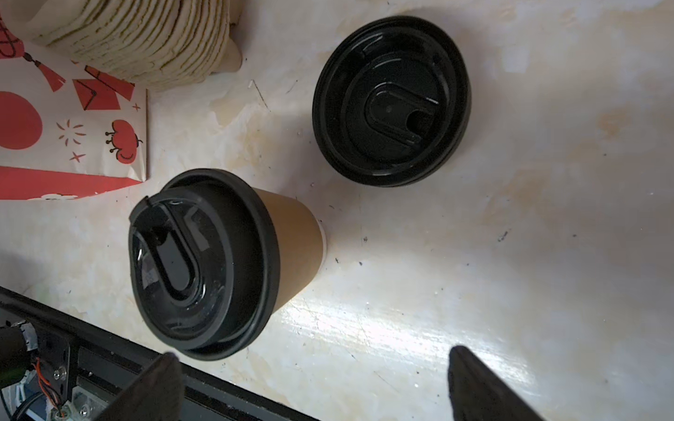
1. In this picture, how far from the camera is point (502, 411)? Round it.
Around 8 centimetres.
2. How far from point (393, 199) is point (491, 270)? Round it.
Straight line: 7 centimetres.
3. Estimate the distance between the camera and point (393, 199). Round it.
Point (393, 199) sits about 21 centimetres away.
4. What's the distance to point (64, 368) from the camera position? Round it.
The camera is 35 centimetres from point (64, 368).
5. How far from the camera would you say point (233, 70) is? Round it.
About 26 centimetres from the camera.
